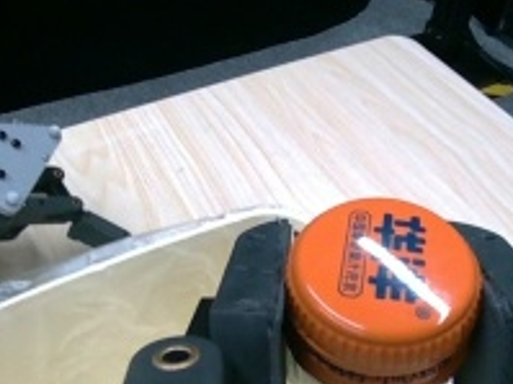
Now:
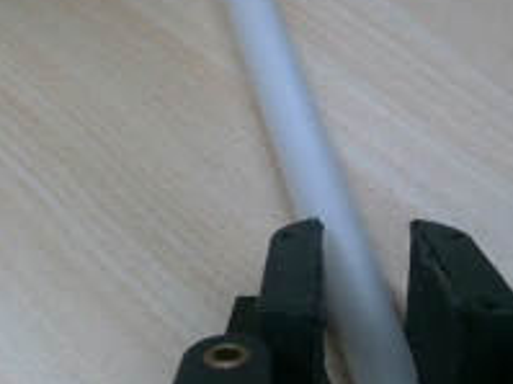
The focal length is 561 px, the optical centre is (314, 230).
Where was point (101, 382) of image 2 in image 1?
out of view
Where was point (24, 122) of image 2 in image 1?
out of view
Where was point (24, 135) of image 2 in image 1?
out of view
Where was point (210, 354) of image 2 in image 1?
on the gripper
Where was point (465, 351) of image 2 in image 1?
on the gripper
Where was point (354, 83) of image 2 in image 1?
out of view
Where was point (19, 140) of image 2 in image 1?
out of view
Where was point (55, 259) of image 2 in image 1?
out of view
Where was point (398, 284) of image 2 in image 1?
out of view
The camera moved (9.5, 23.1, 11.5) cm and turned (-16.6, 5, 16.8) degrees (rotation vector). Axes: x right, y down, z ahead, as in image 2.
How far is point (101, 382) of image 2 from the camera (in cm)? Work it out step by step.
Same point in image 1: out of view, so can't triangulate
Depth: about 10.9 cm
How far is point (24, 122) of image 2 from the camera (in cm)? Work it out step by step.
Same point in image 1: out of view, so can't triangulate
Depth: about 13.4 cm
